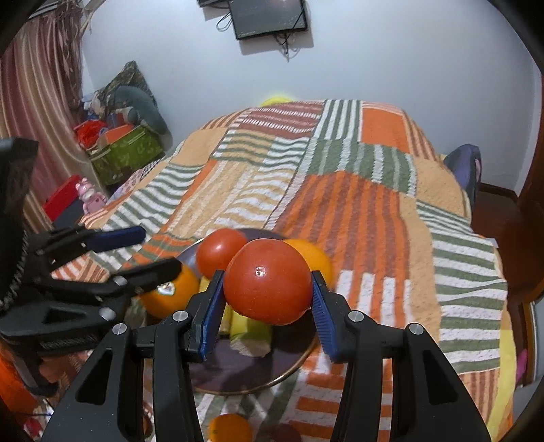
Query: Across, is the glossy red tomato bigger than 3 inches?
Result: no
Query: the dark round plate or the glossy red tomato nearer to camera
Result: the glossy red tomato
